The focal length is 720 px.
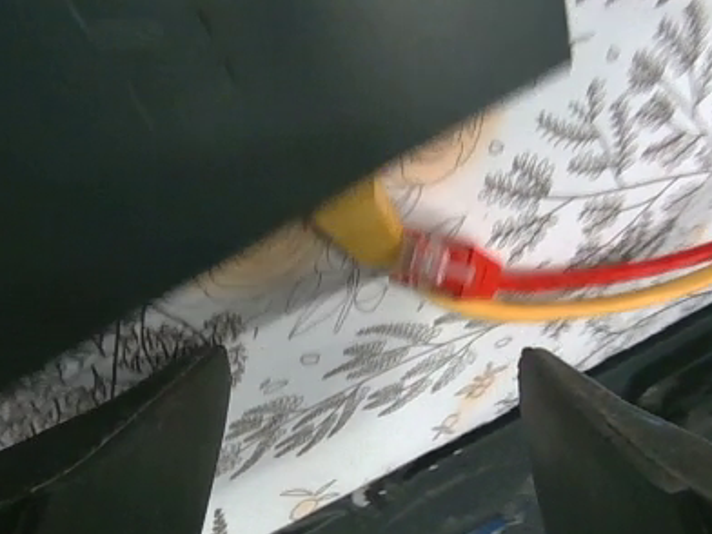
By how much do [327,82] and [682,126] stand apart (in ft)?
0.501

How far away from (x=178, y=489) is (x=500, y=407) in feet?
0.457

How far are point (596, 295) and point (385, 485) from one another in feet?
0.294

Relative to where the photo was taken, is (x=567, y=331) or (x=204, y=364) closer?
(x=204, y=364)

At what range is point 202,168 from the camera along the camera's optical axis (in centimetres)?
8.6

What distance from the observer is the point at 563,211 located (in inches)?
7.60

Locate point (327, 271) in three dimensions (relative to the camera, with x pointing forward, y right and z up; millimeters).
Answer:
(155, -6, -1)

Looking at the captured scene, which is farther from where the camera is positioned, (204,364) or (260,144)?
(204,364)

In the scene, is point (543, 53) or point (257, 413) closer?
point (543, 53)

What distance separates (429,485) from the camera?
23.7 cm

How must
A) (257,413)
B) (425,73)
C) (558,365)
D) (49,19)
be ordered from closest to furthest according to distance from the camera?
1. (49,19)
2. (425,73)
3. (558,365)
4. (257,413)

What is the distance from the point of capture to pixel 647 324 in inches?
10.35

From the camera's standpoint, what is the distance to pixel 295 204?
3.74 inches

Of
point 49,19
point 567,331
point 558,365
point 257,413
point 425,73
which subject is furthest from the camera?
point 567,331

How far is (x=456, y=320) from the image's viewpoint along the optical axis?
0.631 feet

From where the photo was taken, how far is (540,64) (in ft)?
0.329

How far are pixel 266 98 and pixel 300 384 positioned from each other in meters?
0.099

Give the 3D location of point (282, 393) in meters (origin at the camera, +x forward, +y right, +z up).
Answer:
(0.169, -0.017, -0.030)

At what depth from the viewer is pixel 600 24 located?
160 mm

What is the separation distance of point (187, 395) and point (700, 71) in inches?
6.31

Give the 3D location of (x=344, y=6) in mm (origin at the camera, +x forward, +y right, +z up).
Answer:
(81, -1, 30)

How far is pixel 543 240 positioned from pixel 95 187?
13.9 cm

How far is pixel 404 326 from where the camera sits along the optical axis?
181mm
